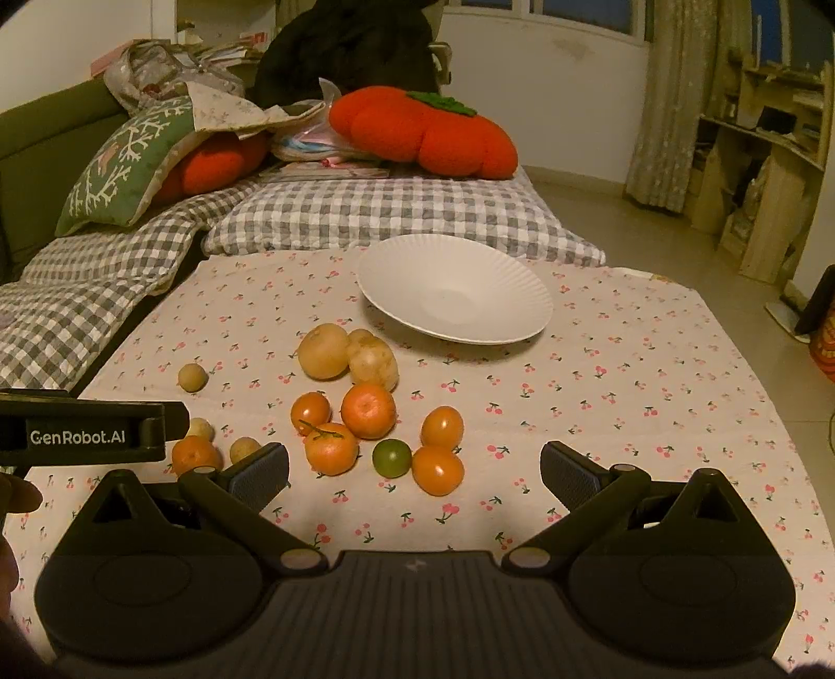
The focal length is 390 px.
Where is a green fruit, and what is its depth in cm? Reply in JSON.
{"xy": [392, 456], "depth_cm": 26.7}
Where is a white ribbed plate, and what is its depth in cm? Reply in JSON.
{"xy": [453, 288], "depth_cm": 46.3}
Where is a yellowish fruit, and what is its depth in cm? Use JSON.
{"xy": [323, 350], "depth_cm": 33.3}
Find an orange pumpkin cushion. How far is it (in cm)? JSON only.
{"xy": [398, 126], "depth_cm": 56.1}
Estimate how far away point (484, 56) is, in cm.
177.8
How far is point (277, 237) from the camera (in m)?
0.547
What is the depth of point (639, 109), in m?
1.764
